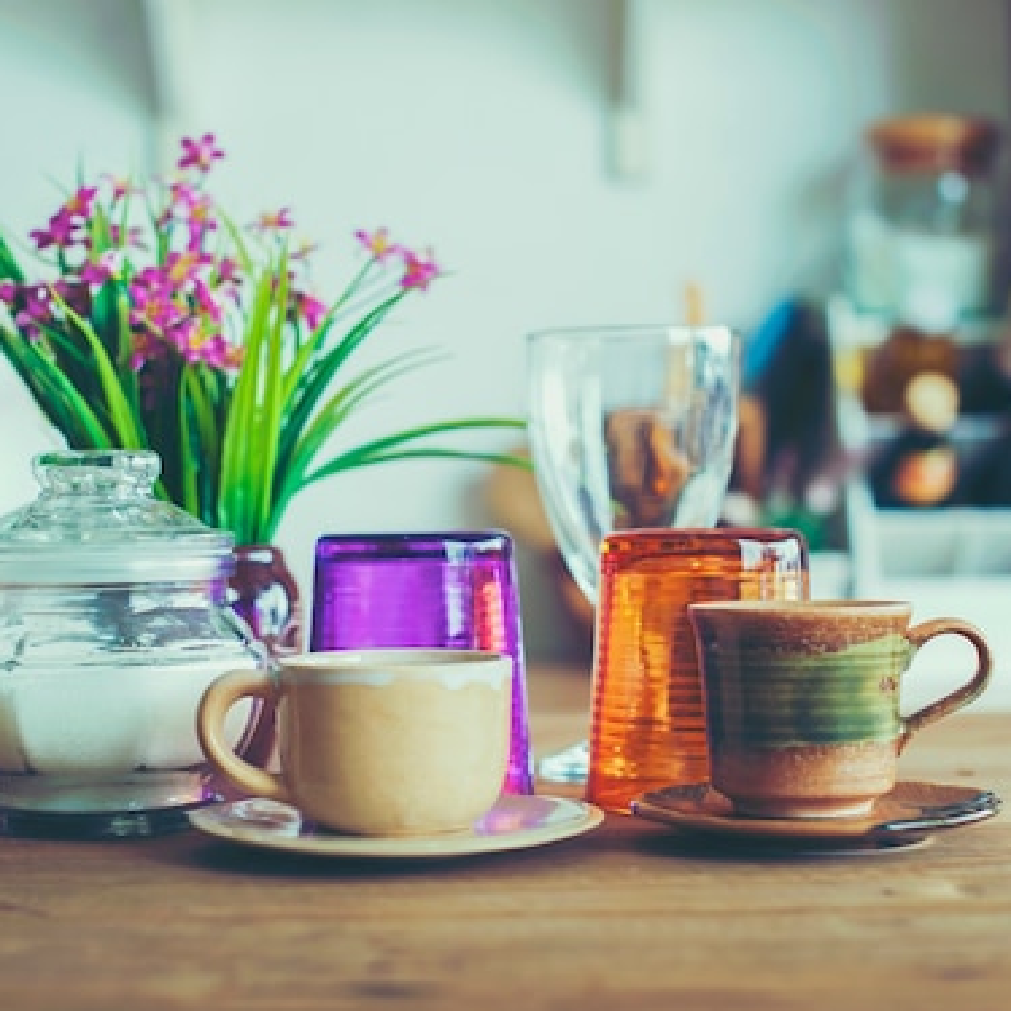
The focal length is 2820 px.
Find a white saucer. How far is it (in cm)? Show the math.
Location: (443, 845)
Edges: (200, 829), (599, 823)
Span in the image = √((599 - 200)² + (829 - 823)²) = 399 px
Real span ≈ 14.0 cm
Depth = focal length × real span / span in the image = 2820 × 14.0 / 399 = 98.9 cm
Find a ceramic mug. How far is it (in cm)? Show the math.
Location: (376, 737)
Edges: (198, 731), (510, 740)
Span in the image = √((510 - 198)² + (740 - 731)²) = 312 px
Real span ≈ 10.6 cm
Depth = focal length × real span / span in the image = 2820 × 10.6 / 312 = 95.8 cm
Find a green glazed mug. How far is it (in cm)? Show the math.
Location: (815, 699)
Edges: (707, 731), (990, 651)
Span in the image = √((990 - 707)² + (731 - 651)²) = 294 px
Real span ≈ 10.2 cm
Depth = focal length × real span / span in the image = 2820 × 10.2 / 294 = 97.8 cm
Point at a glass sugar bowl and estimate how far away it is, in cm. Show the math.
Location: (90, 656)
Edges: (68, 837), (114, 451)
Span in the image = √((114 - 68)² + (837 - 451)²) = 389 px
Real span ≈ 14.3 cm
Depth = focal length × real span / span in the image = 2820 × 14.3 / 389 = 103.7 cm
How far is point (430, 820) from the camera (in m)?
0.962
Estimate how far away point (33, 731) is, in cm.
102.6
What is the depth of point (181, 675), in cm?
103.1
